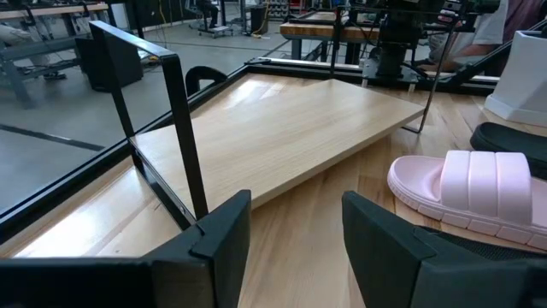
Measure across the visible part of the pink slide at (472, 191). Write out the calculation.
True span ~ 8.7 cm
Edges: (463, 227), (483, 151)
Apparent span = sqrt((483 - 463)**2 + (227 - 151)**2) = 79 px
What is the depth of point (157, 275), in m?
0.036
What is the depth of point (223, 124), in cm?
39.6
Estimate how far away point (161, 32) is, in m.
5.614
